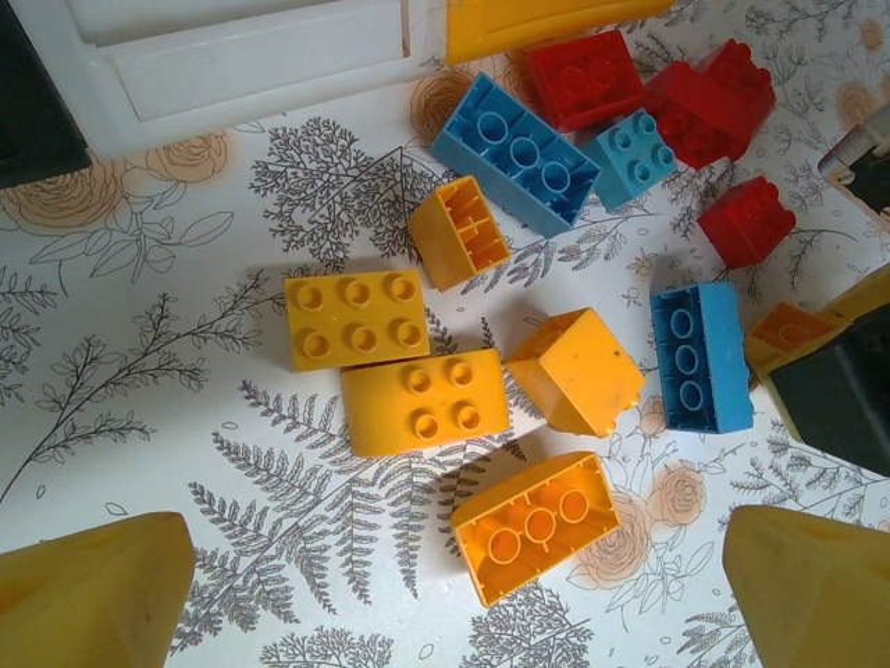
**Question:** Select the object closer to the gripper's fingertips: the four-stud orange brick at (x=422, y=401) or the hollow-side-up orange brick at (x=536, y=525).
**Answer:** The four-stud orange brick.

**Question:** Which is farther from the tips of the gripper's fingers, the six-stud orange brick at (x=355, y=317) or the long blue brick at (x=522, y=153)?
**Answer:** The long blue brick.

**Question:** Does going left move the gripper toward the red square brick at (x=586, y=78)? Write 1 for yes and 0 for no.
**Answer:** 0

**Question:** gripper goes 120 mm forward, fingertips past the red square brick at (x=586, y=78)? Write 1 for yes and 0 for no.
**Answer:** 0

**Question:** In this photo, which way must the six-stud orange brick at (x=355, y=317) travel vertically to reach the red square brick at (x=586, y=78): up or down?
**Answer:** Up.

